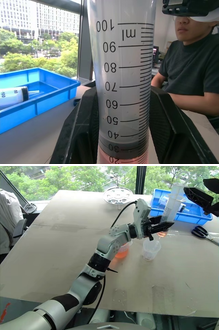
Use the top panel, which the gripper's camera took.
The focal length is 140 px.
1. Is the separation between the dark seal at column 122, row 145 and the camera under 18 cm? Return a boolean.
true
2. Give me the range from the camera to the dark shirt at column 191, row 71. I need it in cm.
74.5
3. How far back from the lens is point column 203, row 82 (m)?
0.704
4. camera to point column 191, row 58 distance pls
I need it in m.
0.760
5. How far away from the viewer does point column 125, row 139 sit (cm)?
7.4
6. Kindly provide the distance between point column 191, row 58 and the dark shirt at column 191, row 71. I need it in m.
0.081
